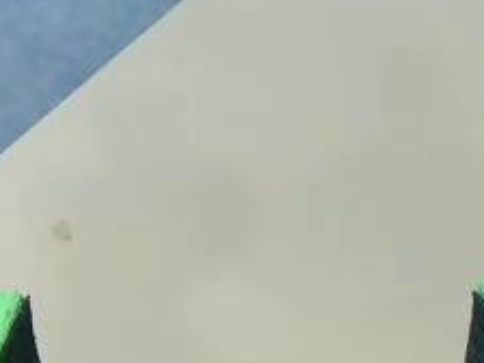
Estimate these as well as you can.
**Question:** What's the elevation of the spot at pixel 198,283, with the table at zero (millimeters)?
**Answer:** 0

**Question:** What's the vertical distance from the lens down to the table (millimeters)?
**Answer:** 640

